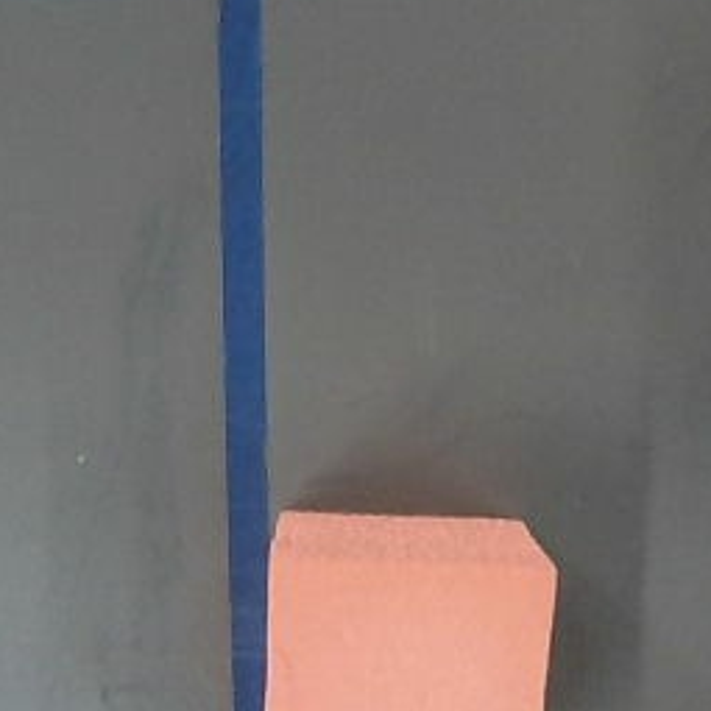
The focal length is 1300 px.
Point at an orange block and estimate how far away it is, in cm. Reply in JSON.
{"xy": [408, 623], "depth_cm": 25.8}
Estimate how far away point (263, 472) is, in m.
0.311
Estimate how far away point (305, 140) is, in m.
0.301
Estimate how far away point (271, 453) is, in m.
0.311
